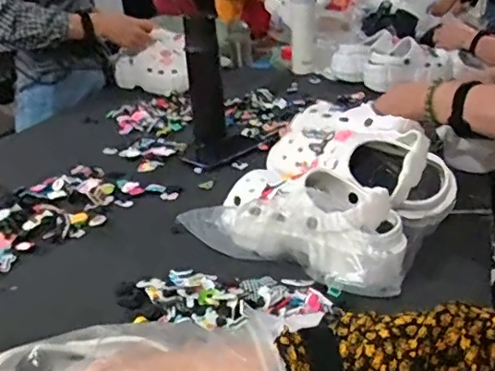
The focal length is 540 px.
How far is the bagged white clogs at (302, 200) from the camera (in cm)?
68.9
